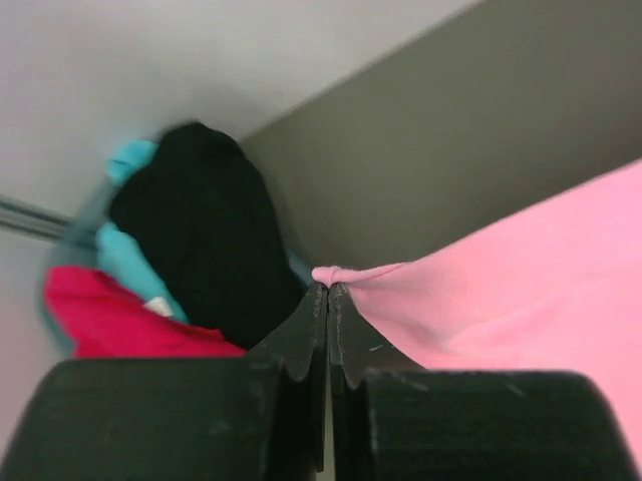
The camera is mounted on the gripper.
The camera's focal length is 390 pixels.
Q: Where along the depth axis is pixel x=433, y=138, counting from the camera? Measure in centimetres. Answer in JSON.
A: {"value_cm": 45.7}
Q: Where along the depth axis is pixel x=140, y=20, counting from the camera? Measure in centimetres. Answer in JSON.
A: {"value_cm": 34.2}
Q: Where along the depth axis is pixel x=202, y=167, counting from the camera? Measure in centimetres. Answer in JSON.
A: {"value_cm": 36.5}
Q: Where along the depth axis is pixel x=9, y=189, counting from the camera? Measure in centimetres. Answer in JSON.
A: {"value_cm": 44.8}
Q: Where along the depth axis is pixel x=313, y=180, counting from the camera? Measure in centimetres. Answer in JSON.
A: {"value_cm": 49.0}
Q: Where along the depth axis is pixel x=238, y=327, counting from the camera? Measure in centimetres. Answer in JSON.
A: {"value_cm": 42.2}
